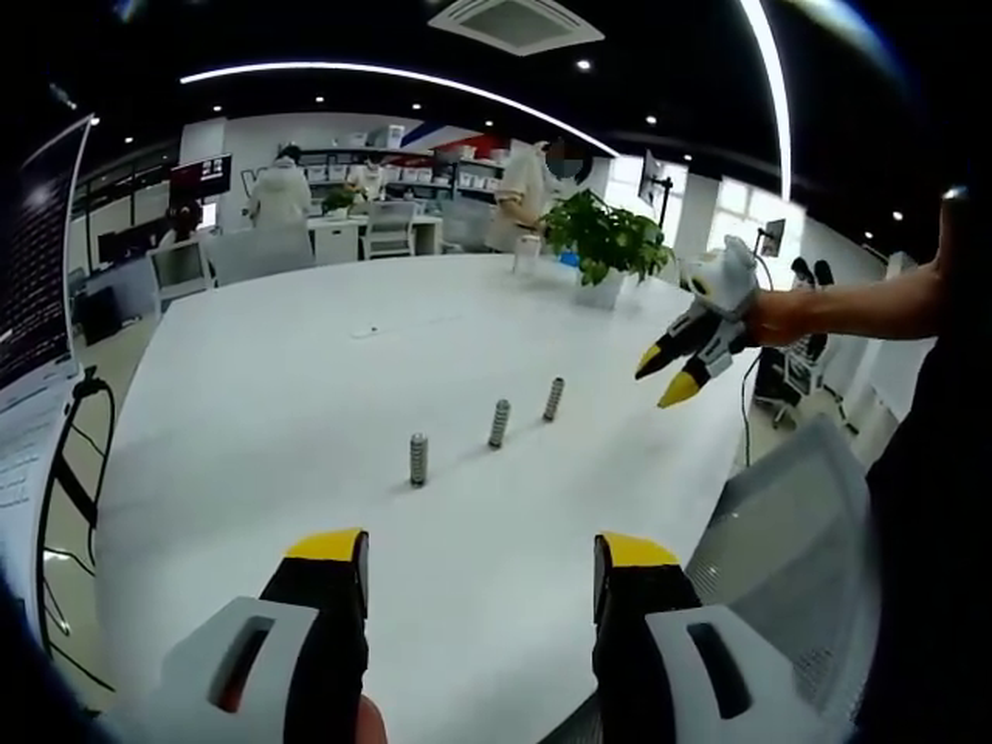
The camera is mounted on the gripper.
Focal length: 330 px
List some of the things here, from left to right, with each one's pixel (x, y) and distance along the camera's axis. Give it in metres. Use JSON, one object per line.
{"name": "gray mesh chair", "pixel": [245, 254], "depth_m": 0.911}
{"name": "green potted plant", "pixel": [335, 205], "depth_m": 2.896}
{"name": "gray mesh chair", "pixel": [388, 233], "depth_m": 2.795}
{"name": "metal spring", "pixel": [419, 442], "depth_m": 0.268}
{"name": "metal spring", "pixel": [502, 409], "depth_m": 0.328}
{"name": "green potted plant", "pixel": [609, 244], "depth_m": 0.779}

